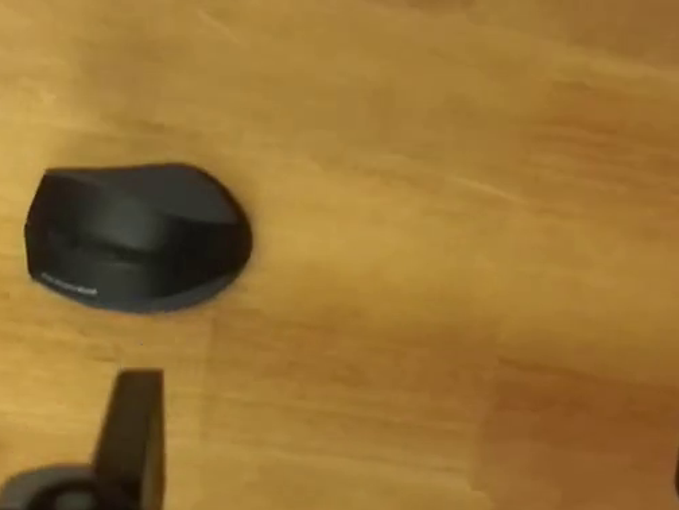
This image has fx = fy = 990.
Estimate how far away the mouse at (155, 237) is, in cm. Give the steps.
Real span: about 10.1 cm
Edges: (26, 244), (251, 233)
Span in pixels = sqrt((251 - 26)^2 + (244 - 233)^2) = 225 px
Depth = focal length * real span / span in pixels = 990 * 10.1 / 225 = 44.4 cm
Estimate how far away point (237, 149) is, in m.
0.46
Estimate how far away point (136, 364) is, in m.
0.49
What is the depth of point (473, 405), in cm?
50.0
